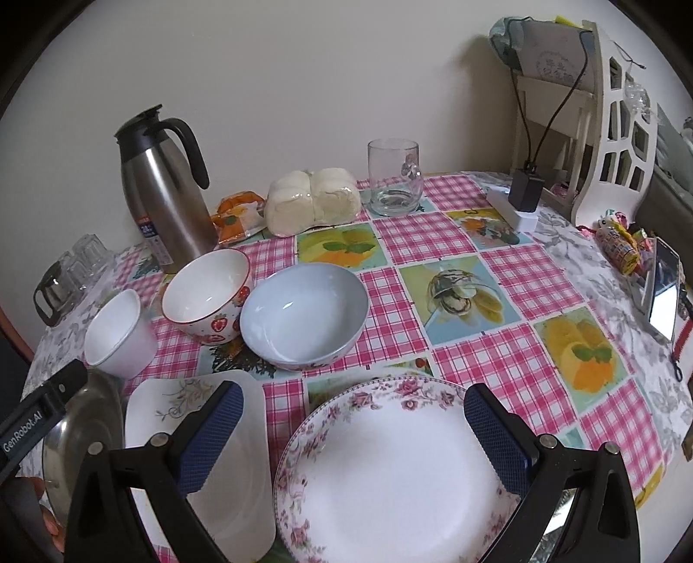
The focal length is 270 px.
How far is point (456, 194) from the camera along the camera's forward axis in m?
0.452

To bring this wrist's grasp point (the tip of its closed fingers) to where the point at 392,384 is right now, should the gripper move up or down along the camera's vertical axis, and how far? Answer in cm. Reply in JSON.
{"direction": "down", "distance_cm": 2.4}

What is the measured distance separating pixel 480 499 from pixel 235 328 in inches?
10.56

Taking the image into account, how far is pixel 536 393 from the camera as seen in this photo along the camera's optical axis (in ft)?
0.636

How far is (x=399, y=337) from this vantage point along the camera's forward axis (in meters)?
0.256

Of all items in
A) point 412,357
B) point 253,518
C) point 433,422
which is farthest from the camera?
point 412,357

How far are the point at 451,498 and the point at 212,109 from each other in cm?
66.2

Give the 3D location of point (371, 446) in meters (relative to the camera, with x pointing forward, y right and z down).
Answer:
(0.183, 0.015, 0.108)

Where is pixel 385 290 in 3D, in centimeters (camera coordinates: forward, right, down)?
(29.8, 3.8, -1.7)

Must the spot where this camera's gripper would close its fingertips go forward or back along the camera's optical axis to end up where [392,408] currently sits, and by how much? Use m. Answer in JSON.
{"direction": "forward", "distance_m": 0.069}

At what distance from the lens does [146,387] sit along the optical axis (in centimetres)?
20.3

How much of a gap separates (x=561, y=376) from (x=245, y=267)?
349 millimetres

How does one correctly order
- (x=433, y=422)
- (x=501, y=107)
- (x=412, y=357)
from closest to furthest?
(x=433, y=422)
(x=412, y=357)
(x=501, y=107)

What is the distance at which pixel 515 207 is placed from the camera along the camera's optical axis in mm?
356

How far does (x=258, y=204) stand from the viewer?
44.1 cm

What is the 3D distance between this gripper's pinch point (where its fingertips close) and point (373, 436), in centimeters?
8.9

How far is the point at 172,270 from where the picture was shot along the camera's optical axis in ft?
1.216

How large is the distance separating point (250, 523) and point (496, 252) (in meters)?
0.407

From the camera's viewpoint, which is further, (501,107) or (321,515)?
(501,107)

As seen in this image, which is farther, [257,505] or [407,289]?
[407,289]

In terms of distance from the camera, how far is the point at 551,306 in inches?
10.05

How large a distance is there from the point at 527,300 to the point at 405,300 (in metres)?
0.152

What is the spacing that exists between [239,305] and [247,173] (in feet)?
1.243

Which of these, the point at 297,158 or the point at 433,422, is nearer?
the point at 433,422

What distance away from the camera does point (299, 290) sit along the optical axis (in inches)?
10.35

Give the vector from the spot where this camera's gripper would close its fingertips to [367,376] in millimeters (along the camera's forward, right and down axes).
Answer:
(102, 13, 26)

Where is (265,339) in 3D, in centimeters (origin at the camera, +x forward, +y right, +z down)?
(23.4, -7.8, 3.2)
